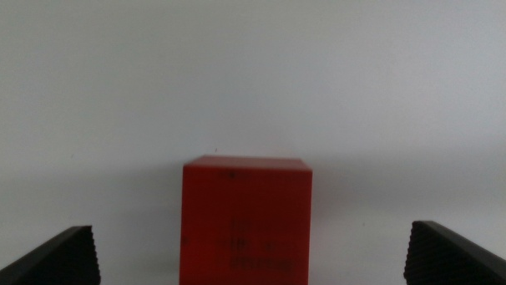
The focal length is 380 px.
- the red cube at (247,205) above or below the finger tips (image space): above
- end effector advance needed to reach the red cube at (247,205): 36 mm
